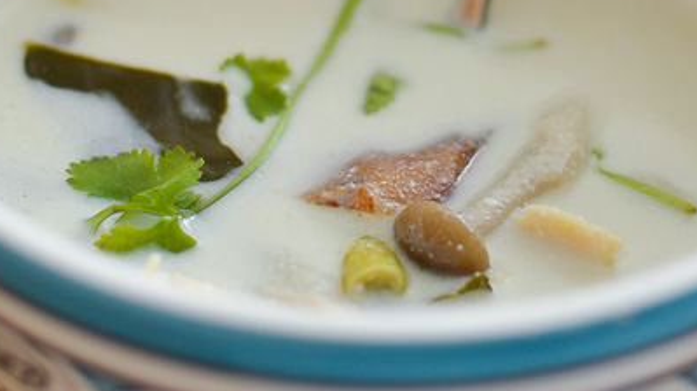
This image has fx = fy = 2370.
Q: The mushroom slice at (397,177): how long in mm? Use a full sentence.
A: The maximum extent of the mushroom slice at (397,177) is roughly 26 mm.
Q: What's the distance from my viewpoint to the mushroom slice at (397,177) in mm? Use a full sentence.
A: The distance from the camera to the mushroom slice at (397,177) is 339 mm.
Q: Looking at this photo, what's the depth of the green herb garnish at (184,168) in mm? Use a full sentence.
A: The z-distance from the camera to the green herb garnish at (184,168) is 334 mm.
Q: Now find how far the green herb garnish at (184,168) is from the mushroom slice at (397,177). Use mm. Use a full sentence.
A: The direct distance between the mushroom slice at (397,177) and the green herb garnish at (184,168) works out to 31 mm.
